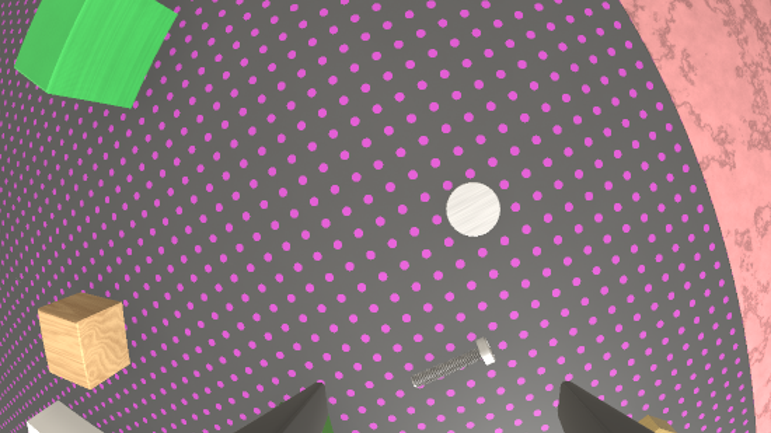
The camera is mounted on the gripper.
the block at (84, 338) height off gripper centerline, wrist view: 1 centimeter up
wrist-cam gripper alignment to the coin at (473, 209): 1 centimeter right, 6 centimeters up
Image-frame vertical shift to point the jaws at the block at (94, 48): Up
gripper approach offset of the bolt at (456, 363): 3 centimeters
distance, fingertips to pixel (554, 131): 11 centimeters
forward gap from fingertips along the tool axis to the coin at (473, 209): 4 centimeters
